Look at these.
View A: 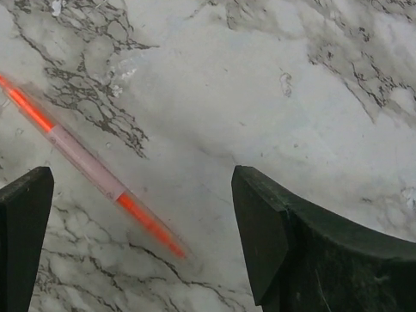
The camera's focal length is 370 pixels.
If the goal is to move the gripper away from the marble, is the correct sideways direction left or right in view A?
left
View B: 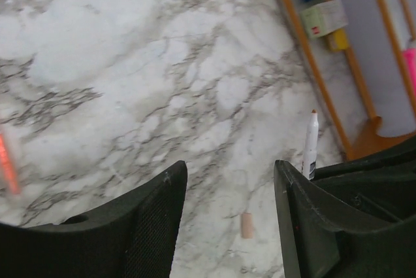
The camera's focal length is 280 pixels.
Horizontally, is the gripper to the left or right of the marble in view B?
right
